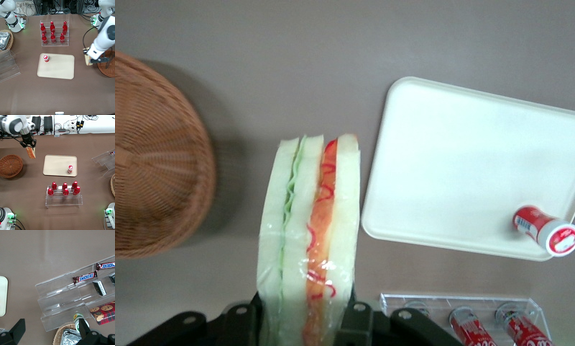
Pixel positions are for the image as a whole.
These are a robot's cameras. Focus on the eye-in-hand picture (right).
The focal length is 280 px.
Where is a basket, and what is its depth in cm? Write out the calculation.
Location: (155, 159)
Edge pixels: (165, 79), (165, 248)
Apparent span = 248 - 79 = 169 px
True span ≈ 24.3 cm
Distance = focal length * true span / apparent span = 280 * 24.3 / 169 = 40.3 cm
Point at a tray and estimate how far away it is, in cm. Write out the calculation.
Location: (460, 173)
Edge pixels: (465, 251), (487, 94)
Apparent span = sqrt((487 - 465)^2 + (251 - 94)^2) = 159 px
True span ≈ 27.0 cm
Distance = focal length * true span / apparent span = 280 * 27.0 / 159 = 47.5 cm
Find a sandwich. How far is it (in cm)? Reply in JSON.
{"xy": [308, 239], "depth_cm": 13.5}
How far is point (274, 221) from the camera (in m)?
0.141
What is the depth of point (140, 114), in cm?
39.7
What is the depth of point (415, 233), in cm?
48.4
